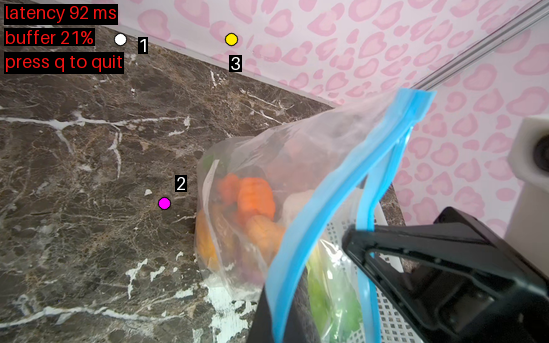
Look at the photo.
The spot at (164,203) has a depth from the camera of 13.0in.
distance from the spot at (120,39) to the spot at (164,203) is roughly 11.7in
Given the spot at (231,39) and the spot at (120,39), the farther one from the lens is the spot at (231,39).
